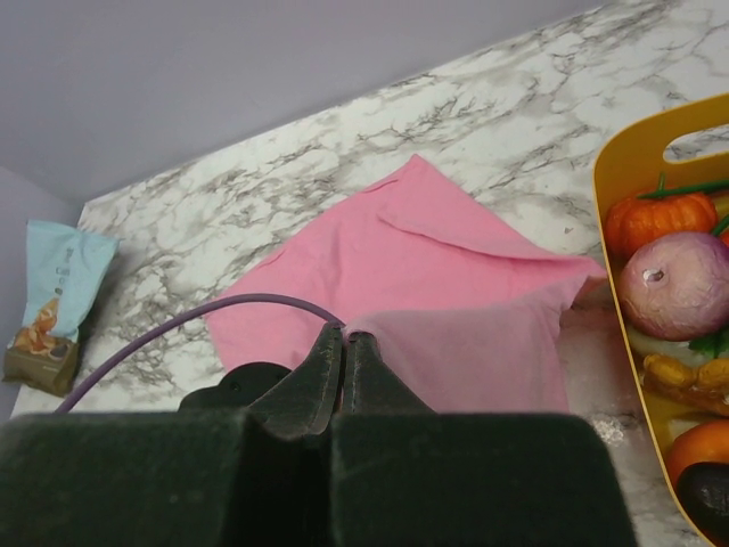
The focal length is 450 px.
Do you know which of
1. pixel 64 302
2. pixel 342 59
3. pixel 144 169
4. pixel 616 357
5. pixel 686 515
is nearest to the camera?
pixel 686 515

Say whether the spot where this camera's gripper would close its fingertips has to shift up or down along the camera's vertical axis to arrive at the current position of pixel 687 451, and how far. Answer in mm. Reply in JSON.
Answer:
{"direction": "down", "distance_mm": 99}

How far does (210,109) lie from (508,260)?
542mm

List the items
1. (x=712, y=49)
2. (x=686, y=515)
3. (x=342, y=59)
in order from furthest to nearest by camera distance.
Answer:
(x=342, y=59)
(x=712, y=49)
(x=686, y=515)

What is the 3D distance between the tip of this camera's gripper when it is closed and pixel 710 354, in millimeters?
298

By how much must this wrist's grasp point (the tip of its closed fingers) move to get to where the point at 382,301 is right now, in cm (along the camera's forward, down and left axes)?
(36.8, 1.0, -2.3)

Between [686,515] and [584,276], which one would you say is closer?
[686,515]

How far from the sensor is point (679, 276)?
292 millimetres

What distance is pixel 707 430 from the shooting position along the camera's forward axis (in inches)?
11.86

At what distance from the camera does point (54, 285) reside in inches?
29.42

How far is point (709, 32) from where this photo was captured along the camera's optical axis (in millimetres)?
483

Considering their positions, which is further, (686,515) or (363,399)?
(686,515)

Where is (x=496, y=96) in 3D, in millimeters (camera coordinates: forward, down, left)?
(573, -231, -166)

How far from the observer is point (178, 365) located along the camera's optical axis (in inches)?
24.25

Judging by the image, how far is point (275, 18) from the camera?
588 mm

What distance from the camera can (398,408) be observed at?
3.14 inches

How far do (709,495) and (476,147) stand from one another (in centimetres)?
41.7

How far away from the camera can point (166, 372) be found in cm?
62.1

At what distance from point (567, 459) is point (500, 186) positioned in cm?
51.5

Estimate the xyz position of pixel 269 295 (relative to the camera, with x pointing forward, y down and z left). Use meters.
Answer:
(0.592, 0.026, 0.130)

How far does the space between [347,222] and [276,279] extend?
0.404 ft

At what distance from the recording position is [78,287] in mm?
704

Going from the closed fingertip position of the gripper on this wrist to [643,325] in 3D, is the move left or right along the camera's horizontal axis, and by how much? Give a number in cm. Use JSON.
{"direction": "right", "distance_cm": 19.9}

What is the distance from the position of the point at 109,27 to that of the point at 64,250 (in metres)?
0.363

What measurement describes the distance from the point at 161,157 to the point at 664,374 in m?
0.837

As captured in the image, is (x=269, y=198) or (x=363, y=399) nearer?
(x=363, y=399)

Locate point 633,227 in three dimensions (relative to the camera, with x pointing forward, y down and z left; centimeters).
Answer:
(36.0, -3.9, -21.6)
